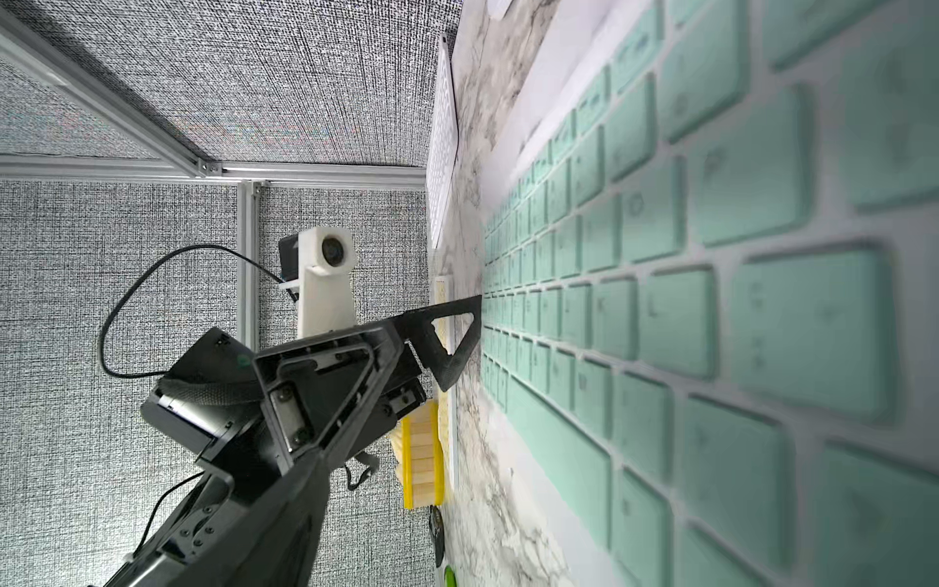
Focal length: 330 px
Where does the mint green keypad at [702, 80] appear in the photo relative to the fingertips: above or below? The mint green keypad at [702, 80] appears above the fingertips in the photo.
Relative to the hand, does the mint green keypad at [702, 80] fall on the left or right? That's right.
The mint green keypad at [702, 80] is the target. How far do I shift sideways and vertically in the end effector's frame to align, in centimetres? Shift 4.8 centimetres to the right and 9.3 centimetres up.
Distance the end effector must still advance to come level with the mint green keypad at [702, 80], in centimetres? Close to 1.4 centimetres.
